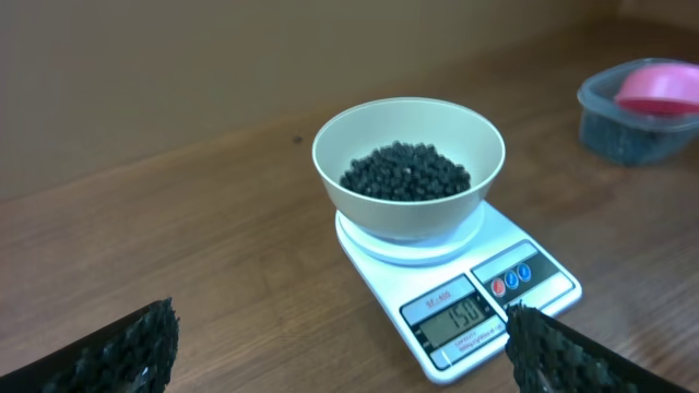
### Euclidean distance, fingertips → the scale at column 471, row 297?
roughly 8.7 in

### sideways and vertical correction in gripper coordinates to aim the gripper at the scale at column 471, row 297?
right: 3.9 in, down: 5.0 in

